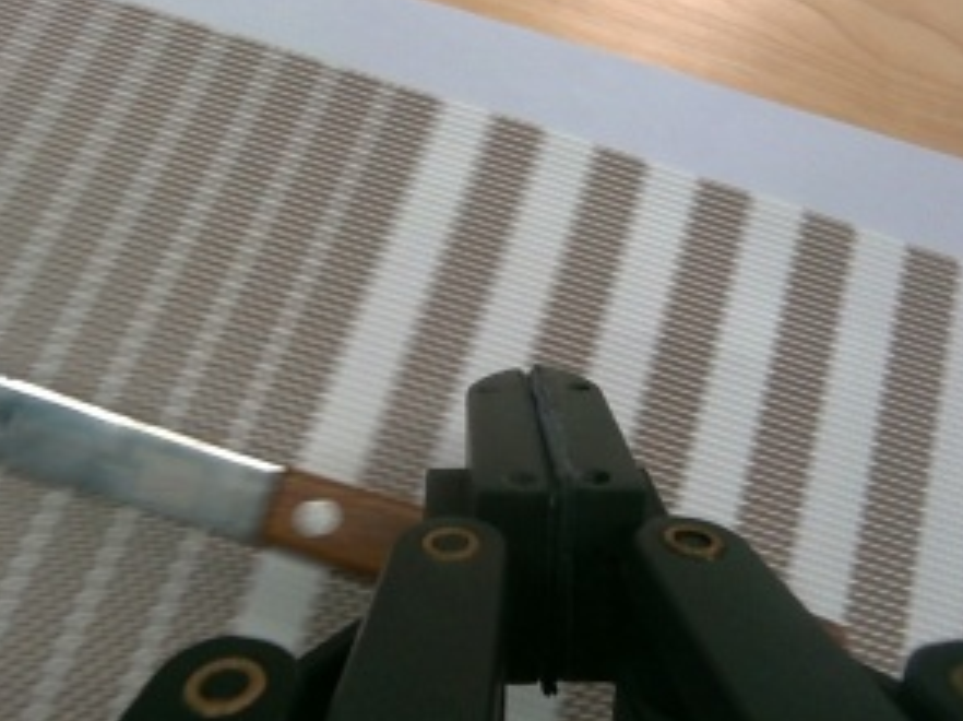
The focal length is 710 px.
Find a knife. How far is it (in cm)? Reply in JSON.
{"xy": [80, 440], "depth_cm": 12.6}
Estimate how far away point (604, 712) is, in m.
0.121
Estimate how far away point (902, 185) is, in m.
0.157
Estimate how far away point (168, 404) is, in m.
0.131
